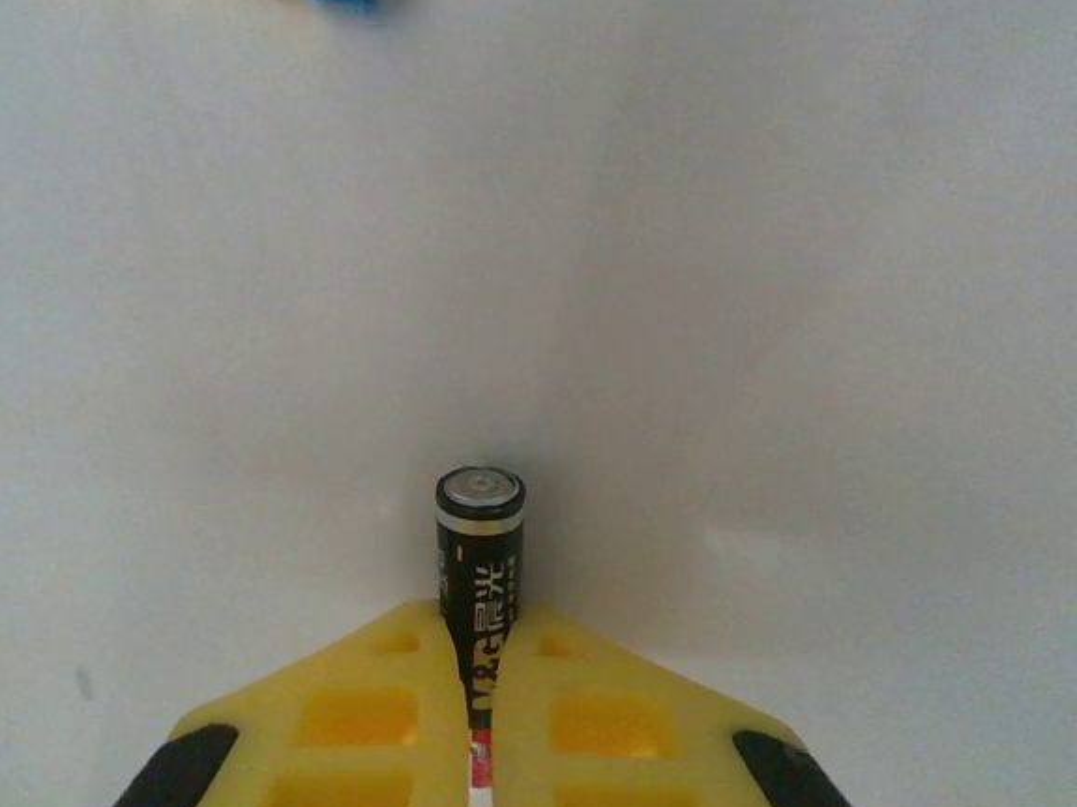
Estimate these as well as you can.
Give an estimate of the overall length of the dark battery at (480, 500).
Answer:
3.0 cm
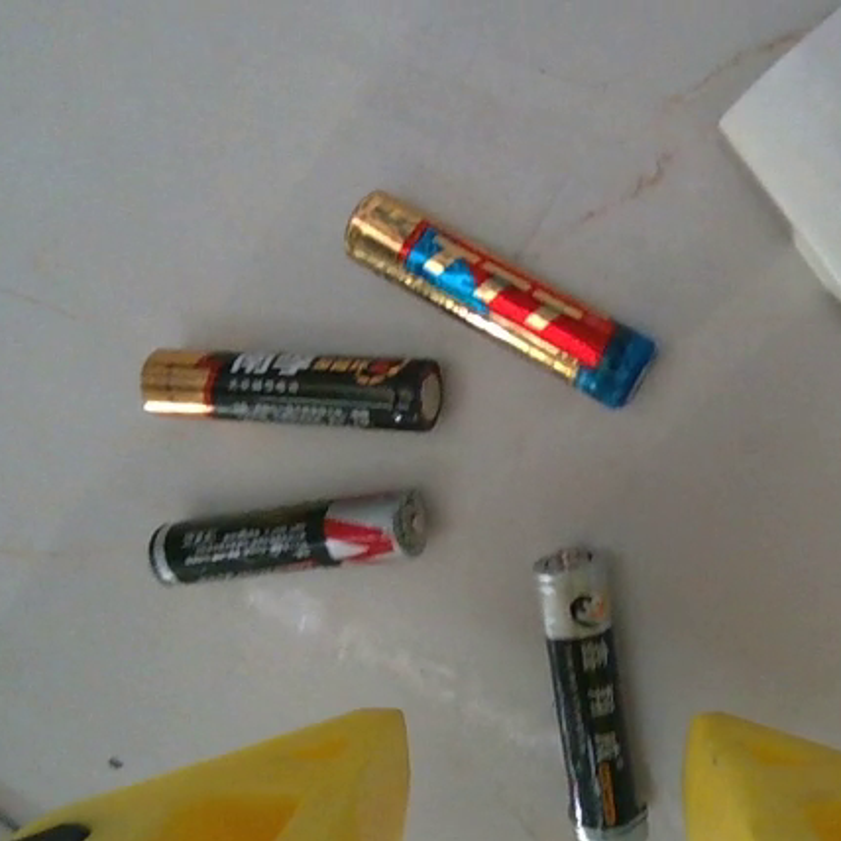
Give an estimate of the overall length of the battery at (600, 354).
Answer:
4.3 cm
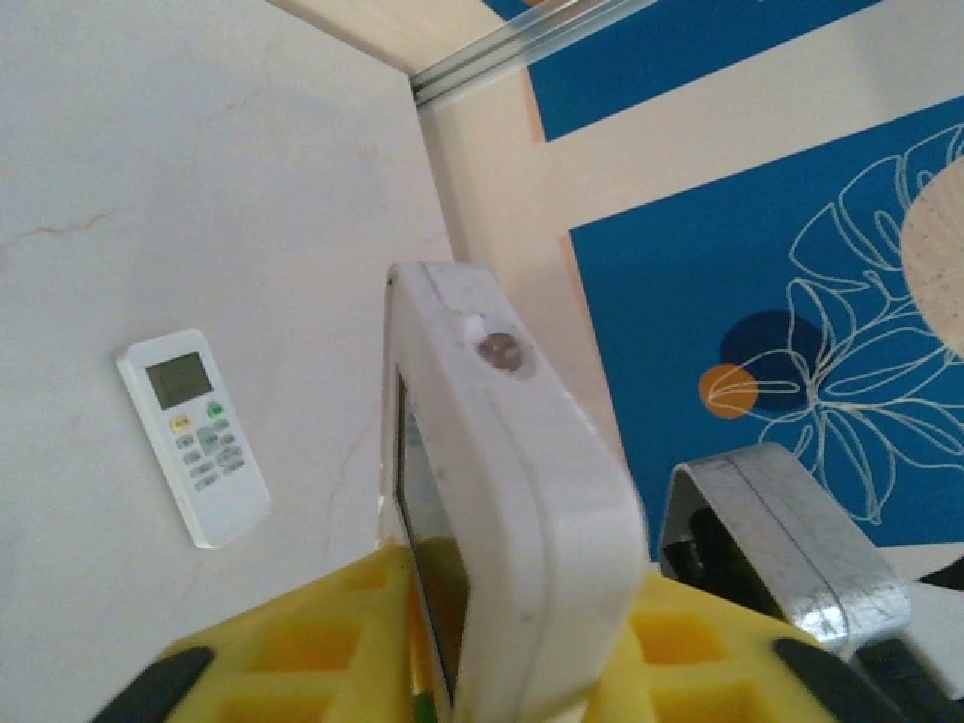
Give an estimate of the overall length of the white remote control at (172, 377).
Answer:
12.9 cm
